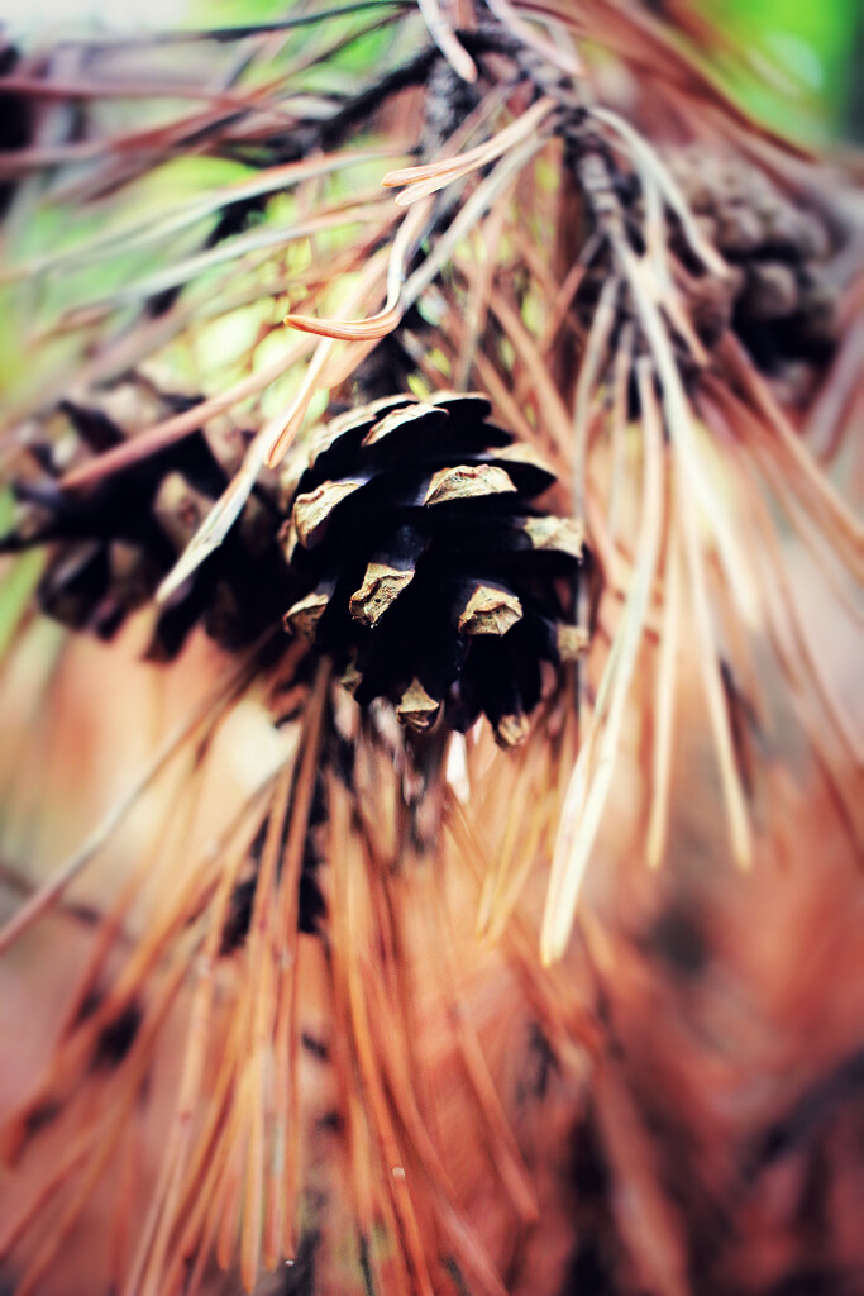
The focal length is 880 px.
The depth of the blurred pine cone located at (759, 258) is 0.153 m.
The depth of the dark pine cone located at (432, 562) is 0.099 m.
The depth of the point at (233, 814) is 0.112 m.
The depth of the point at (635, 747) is 0.126 m.
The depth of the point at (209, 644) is 0.115 m.
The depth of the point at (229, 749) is 0.112 m.
